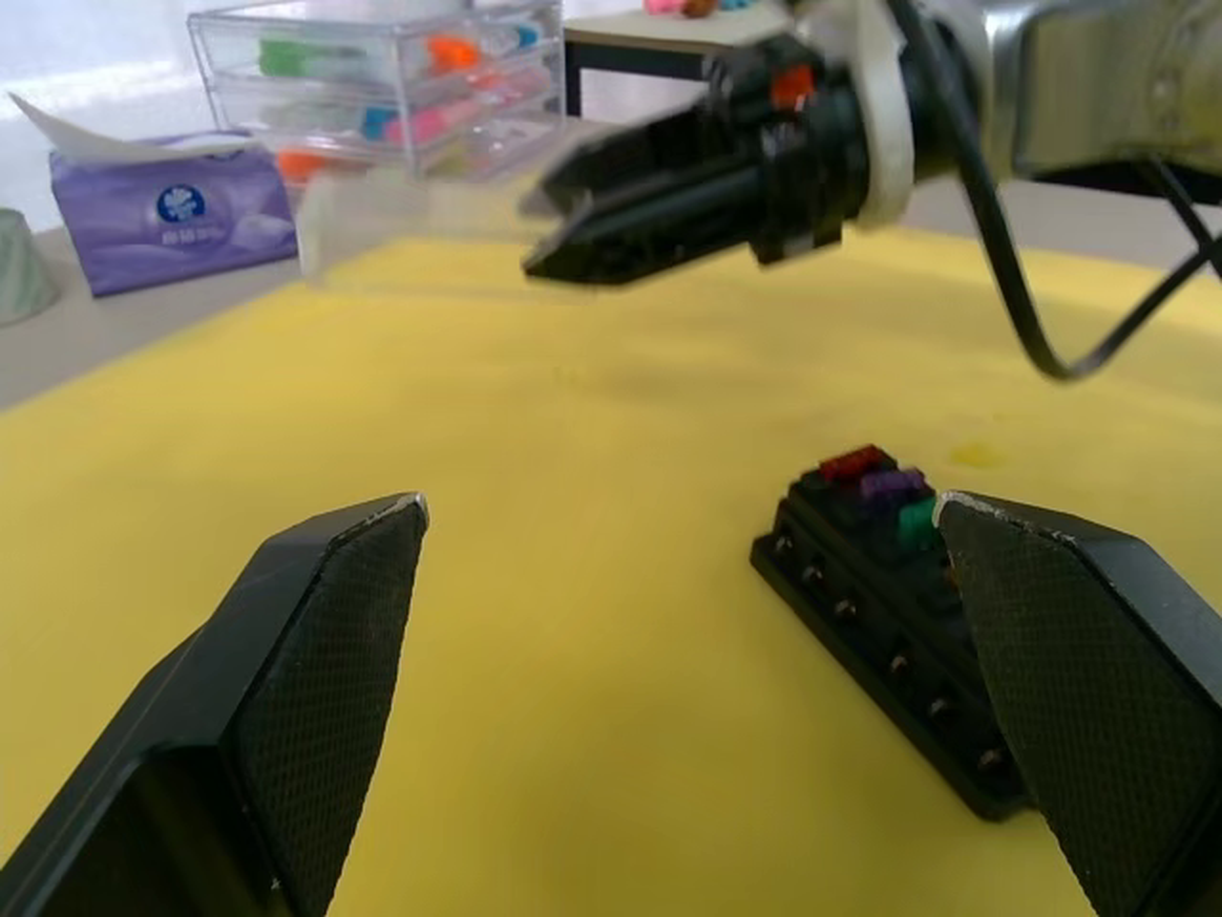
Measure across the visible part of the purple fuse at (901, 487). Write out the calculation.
Actual size: about 1.8 cm
Edge pixels: (860, 492), (924, 485)
Size in pixels = sqrt((924 - 860)^2 + (492 - 485)^2) = 64 px
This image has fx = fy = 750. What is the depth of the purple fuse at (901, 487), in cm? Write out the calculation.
Distance from the camera = focal length * actual size / size in pixels = 750 * 1.8 / 64 = 21.1 cm
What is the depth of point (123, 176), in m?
0.411
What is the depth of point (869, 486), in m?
0.205
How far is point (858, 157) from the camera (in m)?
0.209
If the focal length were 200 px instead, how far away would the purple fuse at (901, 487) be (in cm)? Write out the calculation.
Distance from the camera = focal length * actual size / size in pixels = 200 * 1.8 / 64 = 5.6 cm
